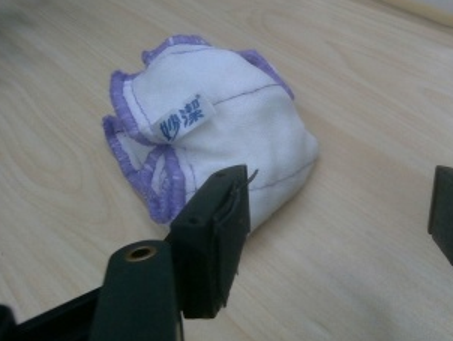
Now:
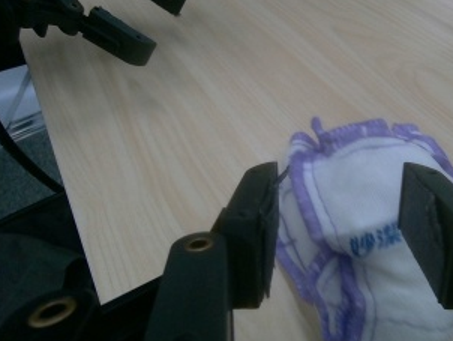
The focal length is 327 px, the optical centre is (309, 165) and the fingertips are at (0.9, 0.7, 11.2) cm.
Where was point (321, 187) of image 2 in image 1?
[138, 93]
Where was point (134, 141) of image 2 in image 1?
out of view
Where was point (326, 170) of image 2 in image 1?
[142, 80]
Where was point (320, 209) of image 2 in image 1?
[136, 110]
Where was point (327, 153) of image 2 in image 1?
[145, 69]
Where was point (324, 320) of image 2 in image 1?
[154, 203]
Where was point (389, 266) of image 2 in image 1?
[203, 144]
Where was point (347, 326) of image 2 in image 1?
[171, 201]
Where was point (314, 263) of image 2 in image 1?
[146, 165]
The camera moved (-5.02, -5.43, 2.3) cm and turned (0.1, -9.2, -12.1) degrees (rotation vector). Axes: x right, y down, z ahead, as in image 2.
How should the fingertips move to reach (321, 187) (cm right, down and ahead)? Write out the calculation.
Same point in image 1: (138, 93)
Lens distortion: small
Corrected for the turn = (138, 93) rotated by (-0.1, 9.2, 12.1) degrees = (217, 71)
Disparity in y = 71 - 187 = -116 px
Pixels from centre = 71 - 165 = -94 px
Depth = (focal length * move down - pixels from centre * move ahead) / disparity = (327 * (-5.43) - (-94) * 2.3) / (-116) = (-1775.61 - (-216.2)) / (-116) = -1559.41 / (-116) = 13.4 cm
Right of the camera = (x - centre x) * depth / focal length = (321 - 309) * 13.4 / 327 = 0.5 cm
Down from the camera = (y - centre y) * depth / focal length = (187 - 165) * 13.4 / 327 = 0.9 cm
From the fingertips = (right, down, depth) - fingertips = (0.5, 0.9, 13.4) - (0.9, 0.7, 11.2) = (-0.4, 0.2, 2.2) cm
Between the fingers? no
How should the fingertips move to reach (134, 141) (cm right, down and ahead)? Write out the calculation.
Same point in image 1: out of view, so can't triangulate
Depth ≈ 21.9 cm
Right of the camera = (x - centre x) * depth / focal length = (134 - 309) * 21.9 / 327 = -11.7 cm
Down from the camera = (y - centre y) * depth / focal length = (141 - 165) * 21.9 / 327 = -1.6 cm
From the fingertips = (right, down, depth) - fingertips = (-11.7, -1.6, 21.9) - (0.9, 0.7, 11.2) = (-12.6, -2.3, 10.7) cm
Between the fingers? no
